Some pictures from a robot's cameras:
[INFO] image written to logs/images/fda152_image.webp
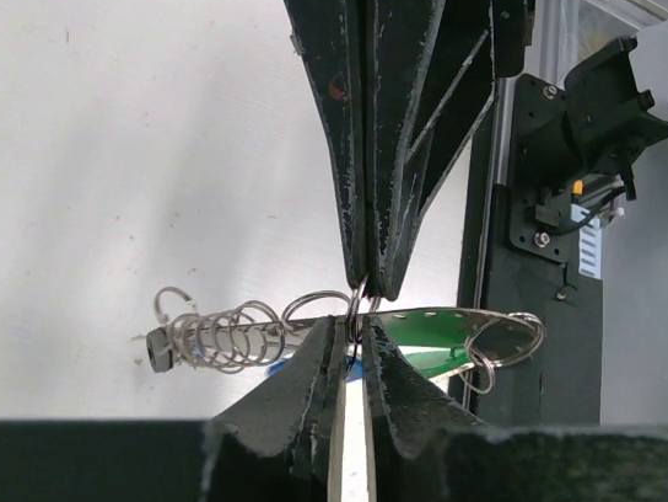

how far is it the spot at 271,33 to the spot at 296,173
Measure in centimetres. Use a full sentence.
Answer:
The spot at 271,33 and the spot at 296,173 are 13 centimeters apart.
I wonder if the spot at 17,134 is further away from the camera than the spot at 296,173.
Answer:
No.
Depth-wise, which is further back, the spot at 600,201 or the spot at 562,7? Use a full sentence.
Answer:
Of the spot at 600,201 and the spot at 562,7, the one sitting further away is the spot at 562,7.
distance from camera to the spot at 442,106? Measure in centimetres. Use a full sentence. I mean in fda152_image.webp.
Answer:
The distance from the camera to the spot at 442,106 is 15 centimeters.
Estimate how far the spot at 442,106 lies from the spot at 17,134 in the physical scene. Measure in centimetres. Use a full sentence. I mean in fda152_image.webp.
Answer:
The direct distance between the spot at 17,134 and the spot at 442,106 works out to 34 centimeters.
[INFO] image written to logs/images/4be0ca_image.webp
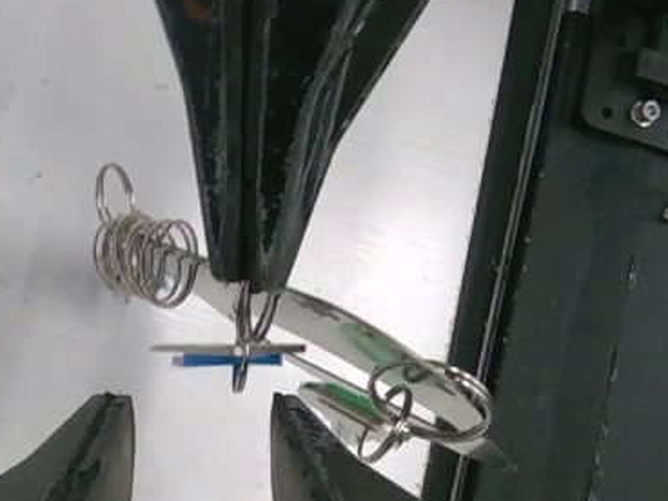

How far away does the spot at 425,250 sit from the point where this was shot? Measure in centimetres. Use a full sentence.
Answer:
The z-distance from the camera to the spot at 425,250 is 41 centimeters.
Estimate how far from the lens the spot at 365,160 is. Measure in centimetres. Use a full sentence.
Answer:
The distance from the camera to the spot at 365,160 is 40 centimeters.
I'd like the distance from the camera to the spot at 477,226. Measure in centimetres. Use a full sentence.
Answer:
The estimated depth of the spot at 477,226 from the camera is 43 centimeters.
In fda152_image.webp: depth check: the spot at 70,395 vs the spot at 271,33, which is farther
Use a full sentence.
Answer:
Comparing the spot at 70,395 with the spot at 271,33, the object at greater depth is the spot at 271,33.
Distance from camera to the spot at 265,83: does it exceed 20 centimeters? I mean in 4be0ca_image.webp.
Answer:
No.
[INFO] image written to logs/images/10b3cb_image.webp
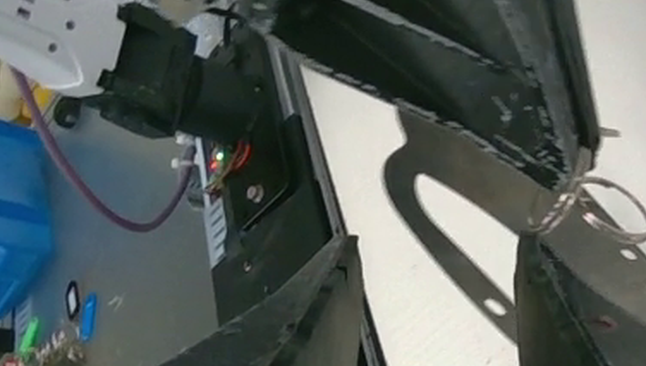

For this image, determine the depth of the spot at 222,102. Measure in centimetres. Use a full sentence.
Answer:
The depth of the spot at 222,102 is 61 centimeters.
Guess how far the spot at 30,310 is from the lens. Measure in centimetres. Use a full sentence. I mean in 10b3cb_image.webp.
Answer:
The distance between the lens and the spot at 30,310 is 89 centimeters.
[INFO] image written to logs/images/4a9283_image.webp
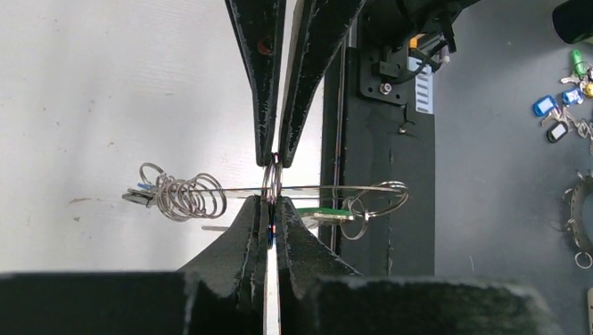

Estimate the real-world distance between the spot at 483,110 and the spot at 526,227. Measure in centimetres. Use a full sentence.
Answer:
The Euclidean distance from the spot at 483,110 to the spot at 526,227 measures 17 centimeters.
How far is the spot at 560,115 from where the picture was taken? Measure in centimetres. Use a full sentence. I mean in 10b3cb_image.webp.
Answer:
The spot at 560,115 has a depth from the camera of 15 centimeters.
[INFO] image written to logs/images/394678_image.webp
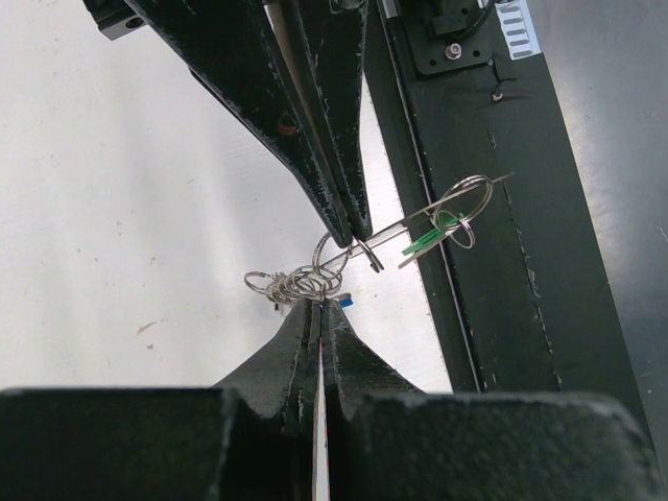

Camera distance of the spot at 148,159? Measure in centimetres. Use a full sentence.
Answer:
Looking through the camera, the spot at 148,159 is about 38 centimeters away.
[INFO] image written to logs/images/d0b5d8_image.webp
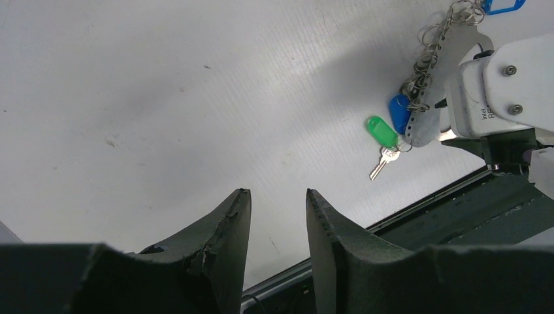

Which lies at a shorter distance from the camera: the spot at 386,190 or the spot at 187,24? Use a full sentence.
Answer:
Of the spot at 187,24 and the spot at 386,190, the one nearer the lens is the spot at 187,24.
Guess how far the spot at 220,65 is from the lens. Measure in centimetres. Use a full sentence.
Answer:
The z-distance from the camera to the spot at 220,65 is 29 centimeters.
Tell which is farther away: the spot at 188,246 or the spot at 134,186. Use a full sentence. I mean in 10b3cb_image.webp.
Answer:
Comparing how far the spot at 188,246 and the spot at 134,186 are from the camera, the farther is the spot at 134,186.
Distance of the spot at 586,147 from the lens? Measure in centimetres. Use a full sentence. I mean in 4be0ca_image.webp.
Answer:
Relative to the camera, the spot at 586,147 sits at a depth of 45 centimeters.
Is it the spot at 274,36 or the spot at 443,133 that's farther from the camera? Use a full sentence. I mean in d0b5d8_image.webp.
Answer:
Of the spot at 274,36 and the spot at 443,133, the camera is farther from the spot at 443,133.
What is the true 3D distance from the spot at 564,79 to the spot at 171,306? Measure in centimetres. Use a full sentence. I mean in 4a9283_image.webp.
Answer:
In the real scene, the spot at 564,79 and the spot at 171,306 are separated by 76 centimeters, point to point.
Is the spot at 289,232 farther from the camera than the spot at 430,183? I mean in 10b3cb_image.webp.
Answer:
Yes.
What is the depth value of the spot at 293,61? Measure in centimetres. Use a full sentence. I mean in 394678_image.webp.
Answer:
The distance between the lens and the spot at 293,61 is 10 centimeters.
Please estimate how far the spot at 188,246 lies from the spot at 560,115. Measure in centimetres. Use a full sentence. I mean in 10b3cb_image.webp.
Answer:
The vector from the spot at 188,246 to the spot at 560,115 has a length of 54 centimeters.
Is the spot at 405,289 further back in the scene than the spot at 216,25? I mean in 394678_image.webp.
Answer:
Yes.
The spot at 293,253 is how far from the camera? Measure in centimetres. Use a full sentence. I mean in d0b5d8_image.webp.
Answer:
The spot at 293,253 lies at roughly 38 centimeters from the camera.
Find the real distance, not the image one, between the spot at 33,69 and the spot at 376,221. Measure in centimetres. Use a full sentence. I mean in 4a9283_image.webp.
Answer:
The straight-line distance between the spot at 33,69 and the spot at 376,221 is 38 centimeters.
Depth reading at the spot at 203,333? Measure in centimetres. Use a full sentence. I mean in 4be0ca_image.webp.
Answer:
The spot at 203,333 lies at roughly 37 centimeters from the camera.
